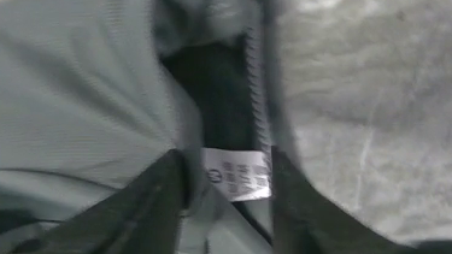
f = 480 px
Carrying the label to the grey cloth at (0, 119) means a horizontal move to the left in the frame.
In image terms, the vertical direction the label must move to reach the grey cloth at (0, 119) is up.
